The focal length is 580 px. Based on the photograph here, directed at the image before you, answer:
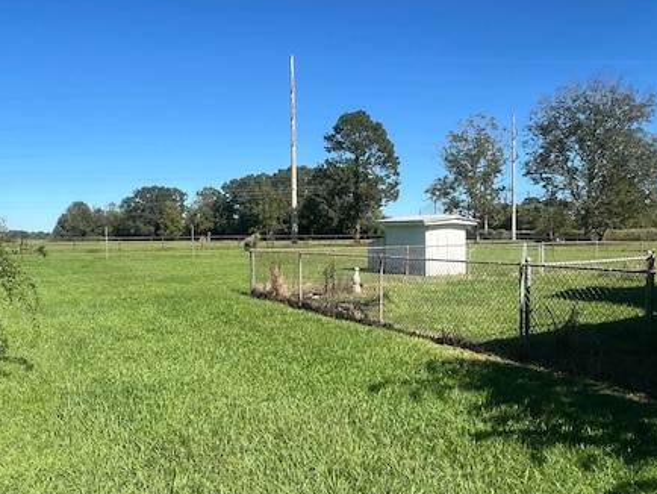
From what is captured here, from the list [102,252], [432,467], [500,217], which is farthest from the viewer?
[500,217]

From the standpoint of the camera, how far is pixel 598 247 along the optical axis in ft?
103

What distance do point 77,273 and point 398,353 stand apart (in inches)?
710

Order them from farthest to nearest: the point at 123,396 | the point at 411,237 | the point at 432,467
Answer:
the point at 411,237 → the point at 123,396 → the point at 432,467

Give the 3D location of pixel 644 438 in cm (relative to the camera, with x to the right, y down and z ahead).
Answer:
(220, 133, 400)

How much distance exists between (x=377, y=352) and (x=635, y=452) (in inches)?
140

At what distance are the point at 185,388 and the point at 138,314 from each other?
5465 mm

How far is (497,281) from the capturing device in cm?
1573

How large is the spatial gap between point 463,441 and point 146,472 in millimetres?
2162

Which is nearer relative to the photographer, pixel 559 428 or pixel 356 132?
pixel 559 428

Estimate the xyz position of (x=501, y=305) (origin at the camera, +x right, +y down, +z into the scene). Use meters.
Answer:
(3.28, 1.11, 10.94)

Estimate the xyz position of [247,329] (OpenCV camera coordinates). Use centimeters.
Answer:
(-124, 127, 892)

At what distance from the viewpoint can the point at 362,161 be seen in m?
69.7

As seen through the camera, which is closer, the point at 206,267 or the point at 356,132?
the point at 206,267

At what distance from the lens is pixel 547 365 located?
6.28 meters

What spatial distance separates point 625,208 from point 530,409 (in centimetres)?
4142

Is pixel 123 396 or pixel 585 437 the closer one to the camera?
pixel 585 437

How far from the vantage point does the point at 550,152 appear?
43.6 meters

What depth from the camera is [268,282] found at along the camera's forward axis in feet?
42.6

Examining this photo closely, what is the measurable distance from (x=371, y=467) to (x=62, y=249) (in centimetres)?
4297

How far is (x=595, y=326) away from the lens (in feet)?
27.6

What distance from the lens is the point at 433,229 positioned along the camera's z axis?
20285mm

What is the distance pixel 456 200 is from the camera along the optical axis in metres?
56.6
